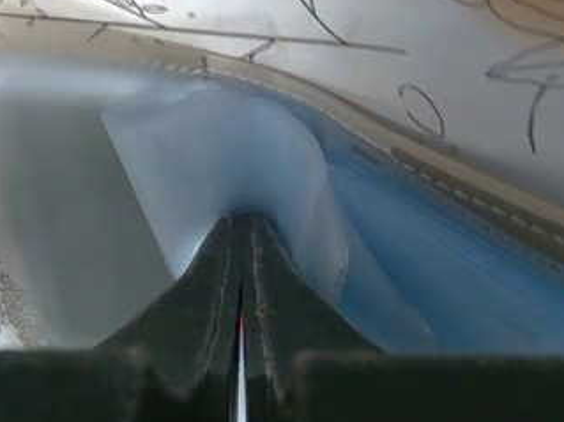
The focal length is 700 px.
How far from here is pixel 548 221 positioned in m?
0.119

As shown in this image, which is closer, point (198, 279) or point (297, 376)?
point (297, 376)

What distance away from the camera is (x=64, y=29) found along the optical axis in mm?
148

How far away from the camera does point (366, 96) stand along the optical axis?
4.77 inches

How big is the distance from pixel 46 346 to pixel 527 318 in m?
0.188

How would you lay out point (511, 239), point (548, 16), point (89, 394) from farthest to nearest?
1. point (511, 239)
2. point (548, 16)
3. point (89, 394)

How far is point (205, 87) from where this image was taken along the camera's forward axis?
5.31 inches

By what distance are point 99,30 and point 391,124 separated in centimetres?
6.6

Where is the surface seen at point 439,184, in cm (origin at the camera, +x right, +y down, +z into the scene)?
(2.8, -0.5, 12.5)

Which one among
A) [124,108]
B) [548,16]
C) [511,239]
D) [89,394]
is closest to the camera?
[89,394]

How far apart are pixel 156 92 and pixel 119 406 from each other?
0.376 feet

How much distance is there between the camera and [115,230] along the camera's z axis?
0.594 feet

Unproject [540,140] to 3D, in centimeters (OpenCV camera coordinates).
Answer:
(4.1, -1.1, 11.1)

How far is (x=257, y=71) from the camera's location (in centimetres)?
12.9

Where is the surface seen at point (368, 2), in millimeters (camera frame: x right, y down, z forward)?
(14, -34, 110)

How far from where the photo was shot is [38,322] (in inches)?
9.58

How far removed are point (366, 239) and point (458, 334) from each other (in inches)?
0.99

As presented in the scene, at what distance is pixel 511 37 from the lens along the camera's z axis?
0.103m

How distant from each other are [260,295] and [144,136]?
0.194 ft

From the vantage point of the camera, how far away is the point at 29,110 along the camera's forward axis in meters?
0.171

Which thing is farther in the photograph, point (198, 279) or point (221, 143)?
point (221, 143)

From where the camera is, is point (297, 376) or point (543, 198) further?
point (543, 198)

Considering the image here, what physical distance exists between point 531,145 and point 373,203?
0.103 ft
